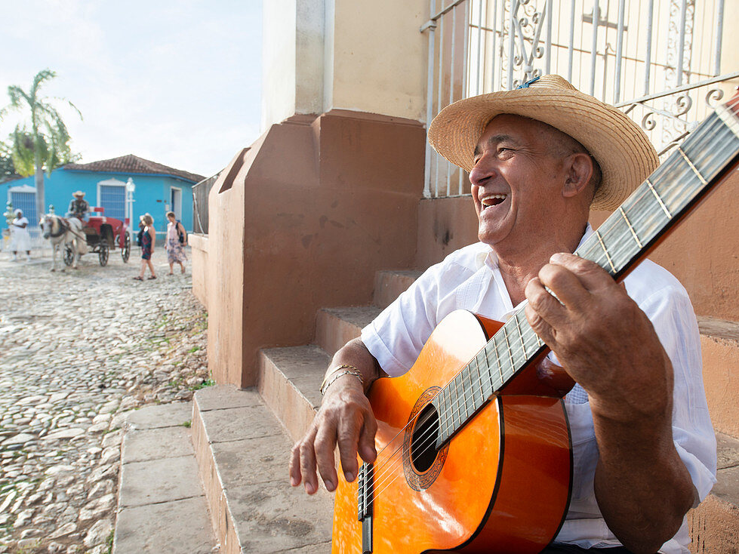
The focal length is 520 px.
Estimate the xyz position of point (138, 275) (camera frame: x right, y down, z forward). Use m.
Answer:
(-5.98, -0.03, 13.72)

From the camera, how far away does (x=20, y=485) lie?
3117 millimetres

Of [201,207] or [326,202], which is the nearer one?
[326,202]

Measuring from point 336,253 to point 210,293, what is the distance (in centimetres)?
181

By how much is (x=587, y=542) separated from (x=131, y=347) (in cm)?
616

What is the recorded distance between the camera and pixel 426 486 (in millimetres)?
1239

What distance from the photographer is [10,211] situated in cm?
2608

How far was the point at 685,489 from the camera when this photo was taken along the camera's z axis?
3.38 feet

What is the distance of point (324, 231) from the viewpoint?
3791 millimetres

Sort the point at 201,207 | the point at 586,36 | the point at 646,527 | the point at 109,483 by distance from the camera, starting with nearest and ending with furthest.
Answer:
the point at 646,527
the point at 109,483
the point at 586,36
the point at 201,207

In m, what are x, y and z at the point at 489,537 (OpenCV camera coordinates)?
(0.24, 0.52, 1.04)

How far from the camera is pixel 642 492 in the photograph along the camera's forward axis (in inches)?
40.5

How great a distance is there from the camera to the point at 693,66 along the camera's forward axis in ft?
16.9

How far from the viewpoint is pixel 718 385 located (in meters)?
1.69

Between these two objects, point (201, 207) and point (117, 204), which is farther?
point (117, 204)

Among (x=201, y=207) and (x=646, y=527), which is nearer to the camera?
(x=646, y=527)

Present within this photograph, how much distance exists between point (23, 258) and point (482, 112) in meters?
20.8

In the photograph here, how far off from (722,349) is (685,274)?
480 millimetres

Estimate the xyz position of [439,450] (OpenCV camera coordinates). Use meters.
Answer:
(0.17, 0.41, 1.24)

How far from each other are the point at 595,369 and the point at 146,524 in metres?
2.36

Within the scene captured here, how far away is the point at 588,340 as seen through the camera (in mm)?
873

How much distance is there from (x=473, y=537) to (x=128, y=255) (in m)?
18.6

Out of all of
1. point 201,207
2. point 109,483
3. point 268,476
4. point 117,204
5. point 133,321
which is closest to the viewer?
point 268,476
